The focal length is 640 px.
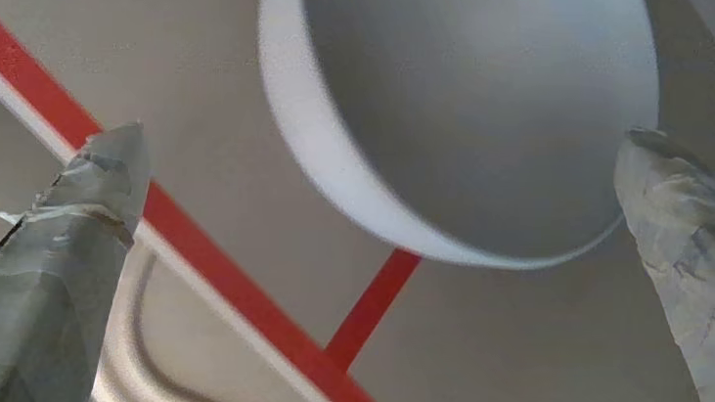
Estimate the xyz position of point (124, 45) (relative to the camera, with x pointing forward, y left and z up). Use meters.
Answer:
(0.160, 0.060, 0.040)

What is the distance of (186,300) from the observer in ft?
0.849

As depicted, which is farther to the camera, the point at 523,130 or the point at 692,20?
the point at 692,20

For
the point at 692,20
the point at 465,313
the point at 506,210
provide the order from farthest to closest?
the point at 692,20 → the point at 465,313 → the point at 506,210

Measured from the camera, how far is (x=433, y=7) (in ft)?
0.606

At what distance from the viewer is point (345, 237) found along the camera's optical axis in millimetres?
192

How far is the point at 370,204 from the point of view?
0.142 metres

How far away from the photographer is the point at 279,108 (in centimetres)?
14.4

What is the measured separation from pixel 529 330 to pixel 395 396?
60 millimetres

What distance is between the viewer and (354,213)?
0.513 feet

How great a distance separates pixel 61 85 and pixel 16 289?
8.6 centimetres

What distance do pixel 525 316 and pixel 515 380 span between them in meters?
0.022

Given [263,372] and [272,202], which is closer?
[272,202]

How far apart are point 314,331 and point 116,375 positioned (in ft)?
0.352

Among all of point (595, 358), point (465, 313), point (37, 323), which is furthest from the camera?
point (595, 358)

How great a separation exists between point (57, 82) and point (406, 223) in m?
0.093

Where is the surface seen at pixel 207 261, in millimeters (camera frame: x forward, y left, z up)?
(171, 40, -16)

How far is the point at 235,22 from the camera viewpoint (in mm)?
176

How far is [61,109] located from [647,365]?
0.234 m

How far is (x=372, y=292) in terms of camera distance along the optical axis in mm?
196

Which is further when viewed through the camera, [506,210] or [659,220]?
[506,210]

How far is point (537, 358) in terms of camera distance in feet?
0.755

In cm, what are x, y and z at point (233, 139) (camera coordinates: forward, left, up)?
(17.4, 3.4, 1.7)
